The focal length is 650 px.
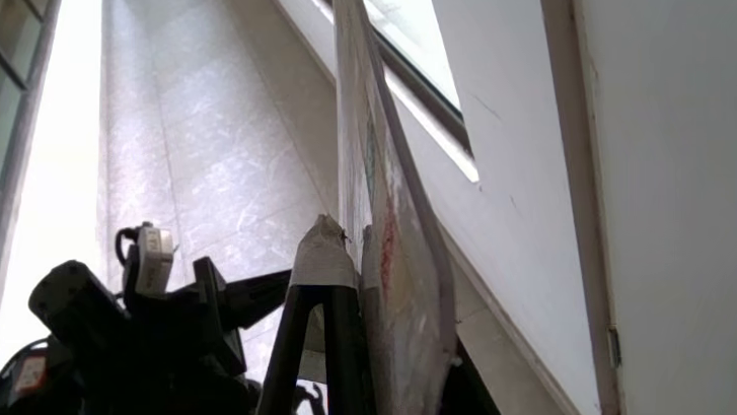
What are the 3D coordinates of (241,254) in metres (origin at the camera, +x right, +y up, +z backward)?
(-0.492, -0.180, -2.473)

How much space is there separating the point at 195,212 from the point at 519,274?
1852 millimetres

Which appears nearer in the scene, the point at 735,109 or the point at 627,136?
the point at 735,109

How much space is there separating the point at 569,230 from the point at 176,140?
2776 millimetres

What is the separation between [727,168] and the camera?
0.617 metres

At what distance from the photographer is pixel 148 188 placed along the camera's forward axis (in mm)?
3149

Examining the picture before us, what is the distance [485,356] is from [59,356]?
1396mm

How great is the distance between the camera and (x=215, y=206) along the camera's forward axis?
2.790 metres

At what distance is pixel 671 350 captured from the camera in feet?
2.940

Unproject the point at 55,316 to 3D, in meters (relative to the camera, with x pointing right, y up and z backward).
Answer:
(-0.237, -0.081, -0.465)

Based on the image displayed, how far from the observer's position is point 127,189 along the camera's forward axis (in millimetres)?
3220

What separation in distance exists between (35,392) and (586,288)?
81.7 cm

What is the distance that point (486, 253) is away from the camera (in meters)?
1.511

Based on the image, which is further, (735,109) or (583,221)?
(583,221)

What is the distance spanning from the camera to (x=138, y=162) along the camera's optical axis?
11.128 ft

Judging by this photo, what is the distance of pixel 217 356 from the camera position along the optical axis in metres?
0.526

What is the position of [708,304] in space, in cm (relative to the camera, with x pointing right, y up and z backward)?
(37.3, -10.9, -74.9)

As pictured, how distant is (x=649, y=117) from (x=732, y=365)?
0.988 feet

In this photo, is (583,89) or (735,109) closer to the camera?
(735,109)

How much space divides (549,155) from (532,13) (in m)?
0.207

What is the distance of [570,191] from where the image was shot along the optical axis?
90.3 centimetres
